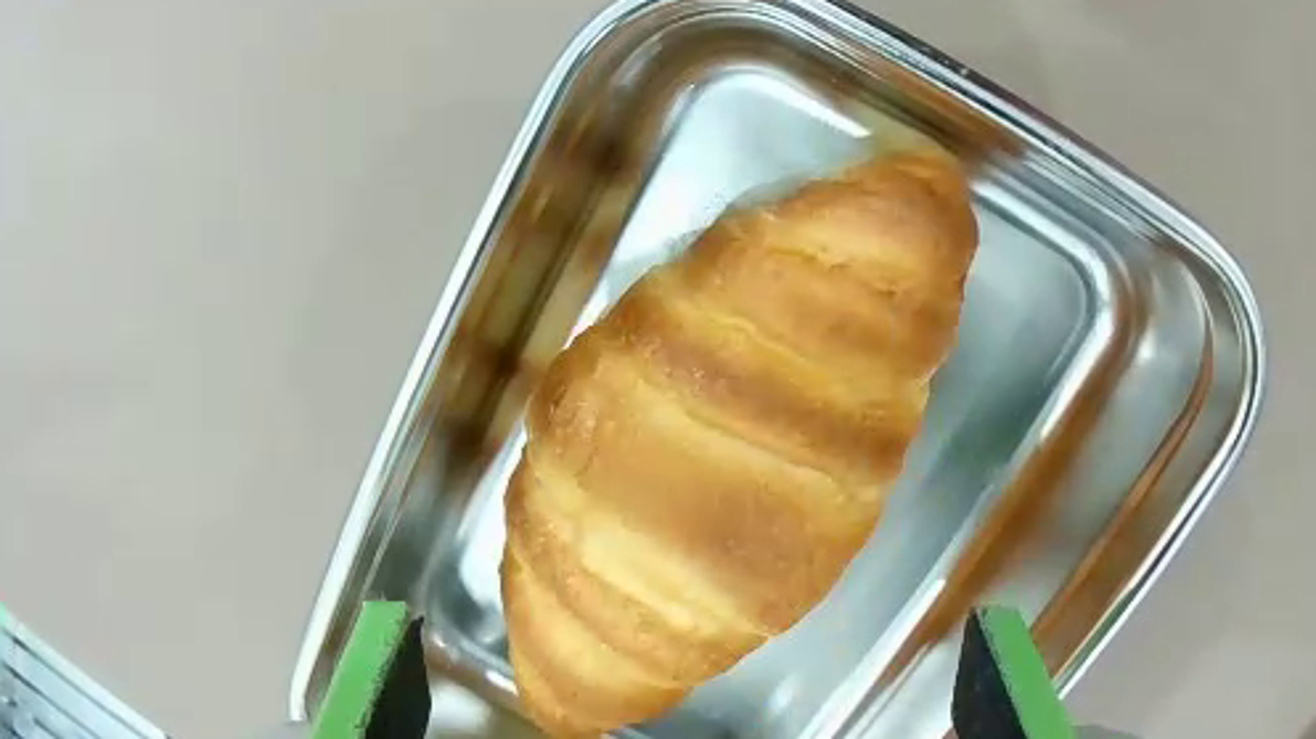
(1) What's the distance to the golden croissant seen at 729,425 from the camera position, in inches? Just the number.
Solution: 7
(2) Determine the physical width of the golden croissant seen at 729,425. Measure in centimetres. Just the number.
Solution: 6
